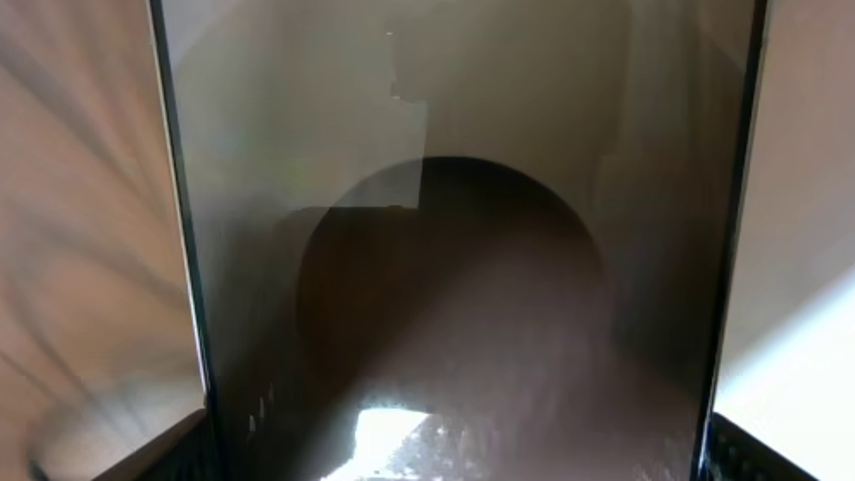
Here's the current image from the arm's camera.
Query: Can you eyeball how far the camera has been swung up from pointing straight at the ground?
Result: 57 degrees
